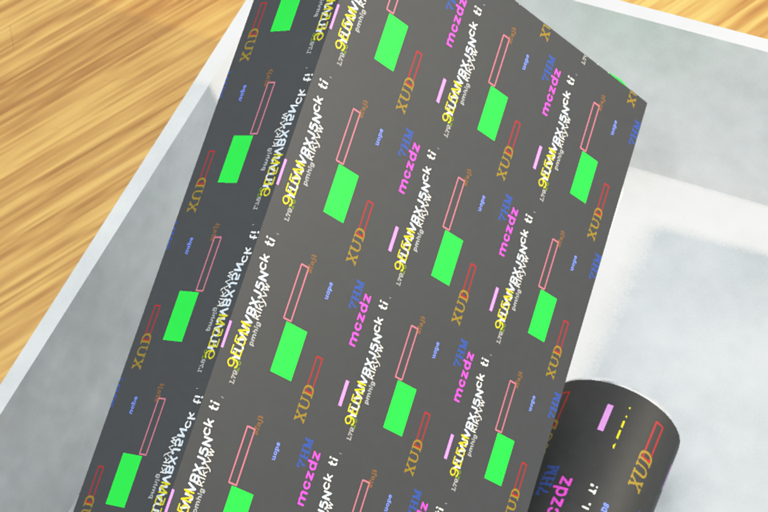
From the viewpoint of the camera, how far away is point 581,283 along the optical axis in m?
0.86

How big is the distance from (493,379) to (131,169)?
13.74 inches

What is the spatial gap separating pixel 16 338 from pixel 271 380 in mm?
333

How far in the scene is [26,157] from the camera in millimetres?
1111

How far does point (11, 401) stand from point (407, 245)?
0.672ft

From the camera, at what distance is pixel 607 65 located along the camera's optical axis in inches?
40.25

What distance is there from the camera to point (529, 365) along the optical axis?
84.2 centimetres

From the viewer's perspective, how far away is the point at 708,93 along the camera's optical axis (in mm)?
1007

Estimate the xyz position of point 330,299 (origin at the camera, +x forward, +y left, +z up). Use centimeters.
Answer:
(75.9, 2.1, -1.7)

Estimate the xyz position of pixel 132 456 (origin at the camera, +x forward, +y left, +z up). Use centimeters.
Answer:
(73.0, 9.4, -7.5)

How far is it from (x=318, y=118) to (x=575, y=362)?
0.986 ft

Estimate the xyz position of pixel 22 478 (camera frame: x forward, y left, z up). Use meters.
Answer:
(0.903, 0.167, -0.103)

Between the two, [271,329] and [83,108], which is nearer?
[271,329]

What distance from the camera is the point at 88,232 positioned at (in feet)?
3.53

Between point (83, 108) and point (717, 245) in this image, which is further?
point (83, 108)

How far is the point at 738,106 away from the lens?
1006 millimetres

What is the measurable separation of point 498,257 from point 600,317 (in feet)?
0.68

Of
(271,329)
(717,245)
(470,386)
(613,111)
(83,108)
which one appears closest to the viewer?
(271,329)

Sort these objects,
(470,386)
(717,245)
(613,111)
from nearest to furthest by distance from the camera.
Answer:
(470,386) → (613,111) → (717,245)

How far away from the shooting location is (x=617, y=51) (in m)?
1.01

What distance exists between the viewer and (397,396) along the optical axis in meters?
0.79

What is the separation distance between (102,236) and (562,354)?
8.90 inches
